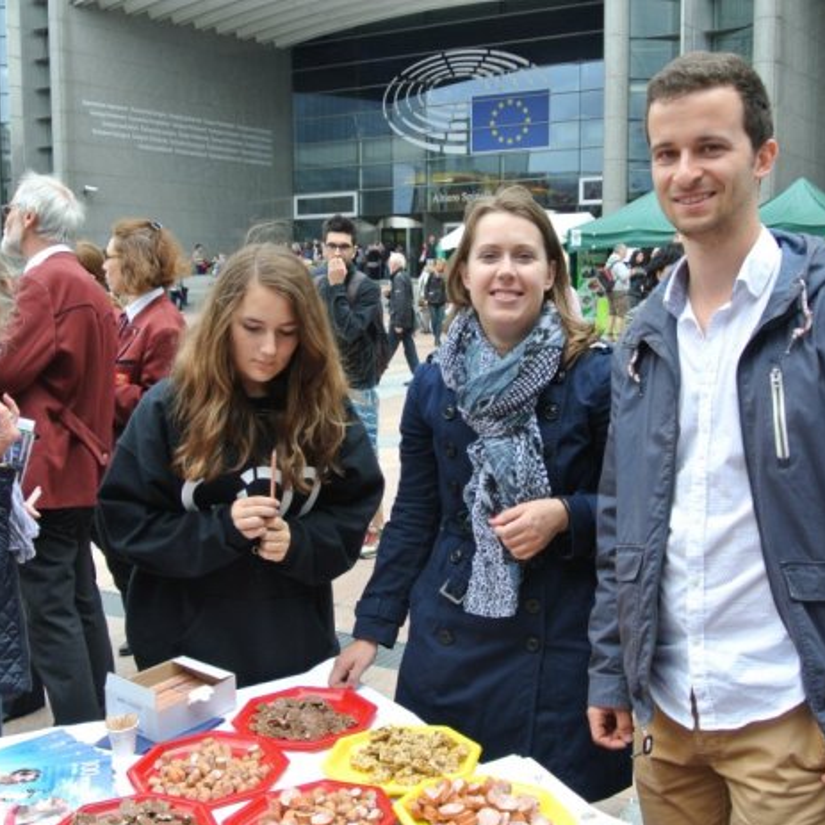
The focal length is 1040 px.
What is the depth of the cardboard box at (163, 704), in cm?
236.9
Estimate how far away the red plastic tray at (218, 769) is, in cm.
220.5
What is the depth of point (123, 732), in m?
2.236
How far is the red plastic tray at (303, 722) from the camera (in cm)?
247.7
